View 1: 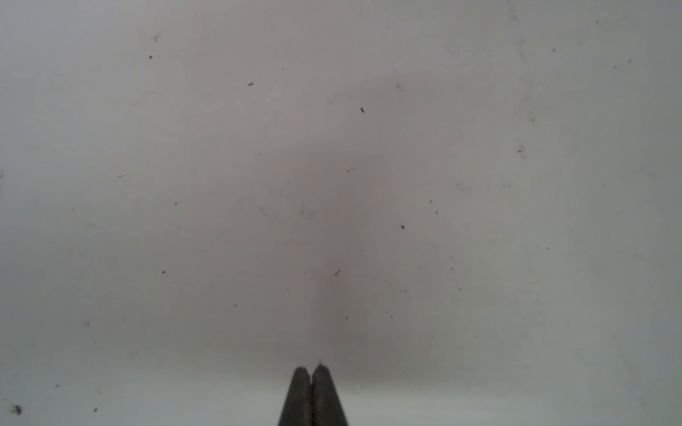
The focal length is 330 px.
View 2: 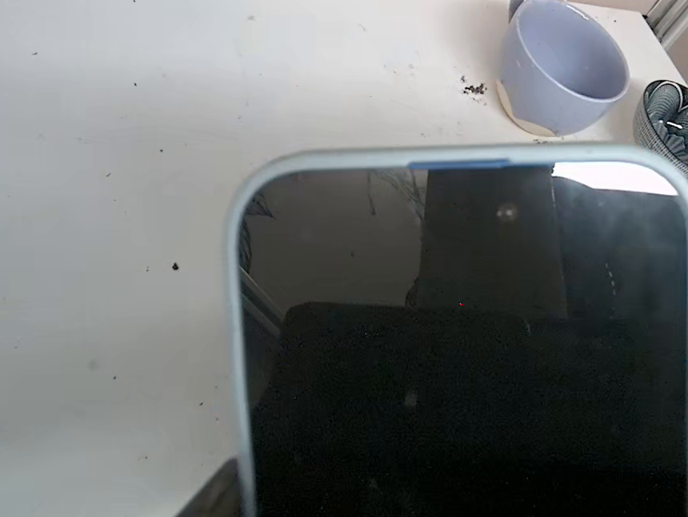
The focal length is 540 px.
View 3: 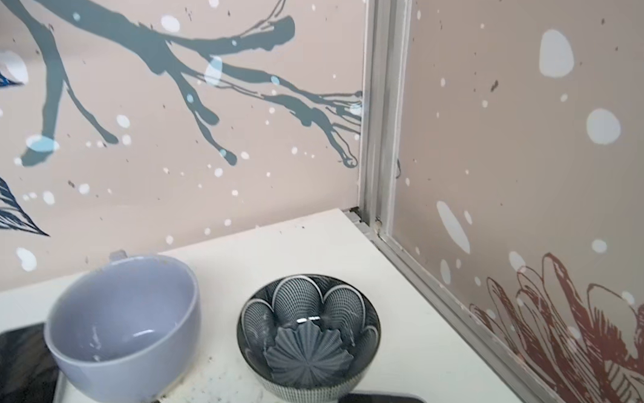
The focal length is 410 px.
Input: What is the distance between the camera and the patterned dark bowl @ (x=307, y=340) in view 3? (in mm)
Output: about 364 millimeters
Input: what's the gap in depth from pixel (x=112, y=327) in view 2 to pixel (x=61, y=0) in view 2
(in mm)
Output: about 86 millimeters
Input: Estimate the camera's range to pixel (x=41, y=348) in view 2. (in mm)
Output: about 308 millimeters
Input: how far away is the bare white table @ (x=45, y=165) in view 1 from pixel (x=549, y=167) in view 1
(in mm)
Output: about 246 millimeters
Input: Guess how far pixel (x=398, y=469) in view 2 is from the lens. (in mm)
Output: about 85 millimeters
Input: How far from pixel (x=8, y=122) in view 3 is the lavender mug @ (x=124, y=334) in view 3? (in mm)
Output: about 242 millimeters
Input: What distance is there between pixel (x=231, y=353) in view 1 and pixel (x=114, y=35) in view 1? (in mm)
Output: about 177 millimeters
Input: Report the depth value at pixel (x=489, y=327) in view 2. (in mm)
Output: about 79 millimeters
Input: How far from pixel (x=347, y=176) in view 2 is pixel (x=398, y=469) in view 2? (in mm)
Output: about 41 millimeters
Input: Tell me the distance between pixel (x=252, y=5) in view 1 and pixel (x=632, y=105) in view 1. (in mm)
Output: about 175 millimeters
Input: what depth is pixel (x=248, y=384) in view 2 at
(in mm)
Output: about 89 millimeters
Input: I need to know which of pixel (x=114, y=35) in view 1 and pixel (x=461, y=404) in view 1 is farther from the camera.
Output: pixel (x=114, y=35) in view 1
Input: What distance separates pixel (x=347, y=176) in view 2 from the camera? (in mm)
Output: about 80 millimeters
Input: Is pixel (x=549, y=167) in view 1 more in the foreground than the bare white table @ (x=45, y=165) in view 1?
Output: yes
